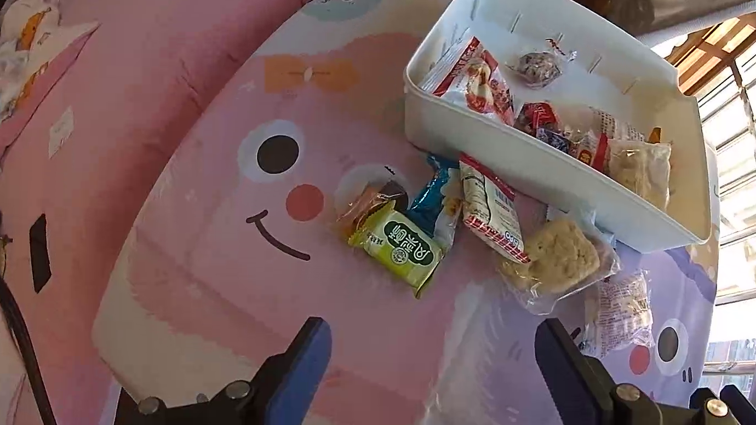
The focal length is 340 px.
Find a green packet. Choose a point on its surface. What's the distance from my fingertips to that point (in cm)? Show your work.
Where the fingertips would meet: at (428, 323), depth ≈ 13.1 cm
Green packet: at (387, 234), depth ≈ 25.7 cm
Forward = object depth - fingertip depth = 25.7 - 13.1 = 12.6 cm
Right of the fingertips ≈ -3.2 cm
Down from the fingertips ≈ -3.5 cm
Total distance = √(forward² + right² + down²) = √(12.6² + (-3.2)² + (-3.5)²) = 13.5 cm
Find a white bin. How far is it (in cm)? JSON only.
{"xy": [511, 12], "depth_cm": 34.4}
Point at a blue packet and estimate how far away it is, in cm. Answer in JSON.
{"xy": [435, 210], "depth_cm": 27.4}
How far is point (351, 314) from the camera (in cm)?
26.0
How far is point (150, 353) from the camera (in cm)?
21.6
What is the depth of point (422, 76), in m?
0.246
